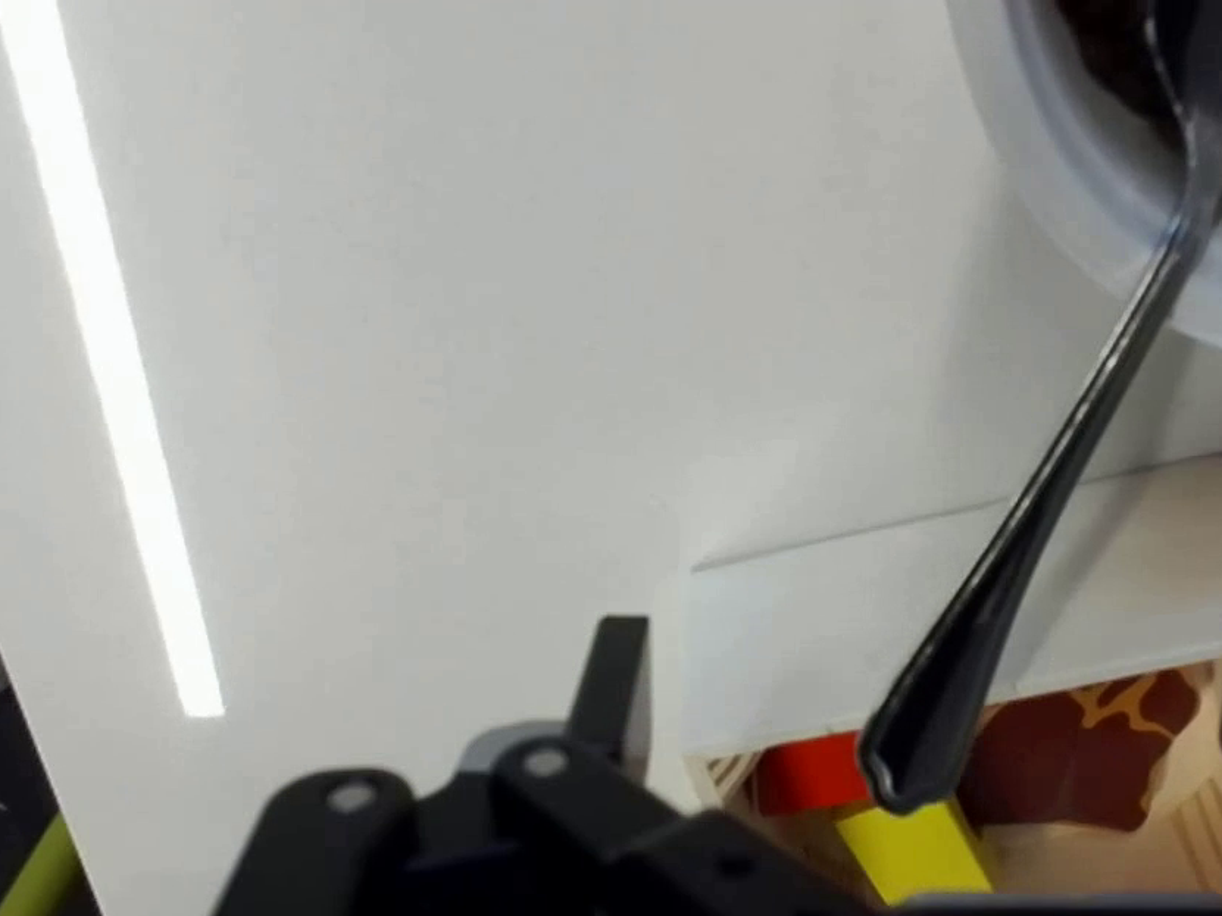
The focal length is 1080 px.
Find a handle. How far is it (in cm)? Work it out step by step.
Pixel: (918, 732)
Endpoints: (885, 806), (1212, 151)
Span in pixels = √((1212 - 885)² + (806 - 151)²) = 732 px
Physical span ≈ 12.4 cm
Distance = focal length · physical span / span in pixels = 1080 · 12.4 / 732 = 18.3 cm
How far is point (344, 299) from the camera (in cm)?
23.4
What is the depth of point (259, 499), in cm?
26.4
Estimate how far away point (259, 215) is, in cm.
22.3
